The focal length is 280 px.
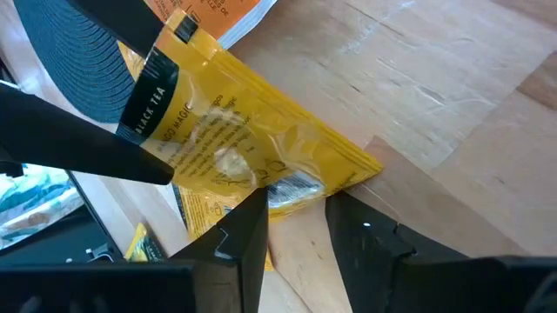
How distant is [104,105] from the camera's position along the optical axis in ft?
0.693

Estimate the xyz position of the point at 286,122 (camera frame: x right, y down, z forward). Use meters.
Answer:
(0.003, -0.010, 0.084)

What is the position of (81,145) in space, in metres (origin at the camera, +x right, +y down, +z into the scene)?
(-0.050, -0.002, 0.072)

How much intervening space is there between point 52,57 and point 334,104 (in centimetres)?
28.4

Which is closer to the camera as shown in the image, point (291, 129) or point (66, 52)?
point (291, 129)

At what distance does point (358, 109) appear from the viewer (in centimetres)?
9.0

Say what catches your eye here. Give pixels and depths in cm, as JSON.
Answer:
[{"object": "yellow packet", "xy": [235, 152], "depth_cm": 9.3}]

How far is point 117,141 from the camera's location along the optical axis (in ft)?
0.271

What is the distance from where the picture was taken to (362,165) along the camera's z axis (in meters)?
0.090

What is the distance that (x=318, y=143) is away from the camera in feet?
0.286

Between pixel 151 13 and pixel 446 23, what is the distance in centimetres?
7.4

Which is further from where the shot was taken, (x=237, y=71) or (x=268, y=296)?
(x=268, y=296)

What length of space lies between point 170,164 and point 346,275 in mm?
69

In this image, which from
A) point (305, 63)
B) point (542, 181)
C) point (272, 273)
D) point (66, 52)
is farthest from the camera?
point (66, 52)

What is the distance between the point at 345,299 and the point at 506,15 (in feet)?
0.348

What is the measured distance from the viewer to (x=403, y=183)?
0.087m

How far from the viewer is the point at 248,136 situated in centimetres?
8.8

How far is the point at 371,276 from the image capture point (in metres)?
0.071
